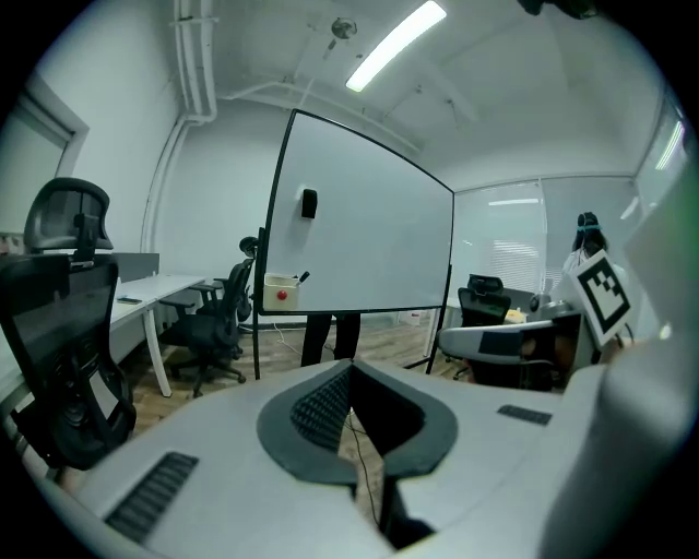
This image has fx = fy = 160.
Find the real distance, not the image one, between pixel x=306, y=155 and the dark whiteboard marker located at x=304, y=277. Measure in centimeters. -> About 51.0 centimeters apart.
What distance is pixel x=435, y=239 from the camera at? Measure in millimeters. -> It's roughly 1002 millimeters from the lens.
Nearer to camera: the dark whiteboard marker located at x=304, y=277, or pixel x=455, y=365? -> The dark whiteboard marker located at x=304, y=277 is in front.
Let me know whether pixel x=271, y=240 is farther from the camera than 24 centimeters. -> yes
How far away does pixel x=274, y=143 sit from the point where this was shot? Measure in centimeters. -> Depth: 188.4 centimeters.
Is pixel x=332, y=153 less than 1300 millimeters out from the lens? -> yes
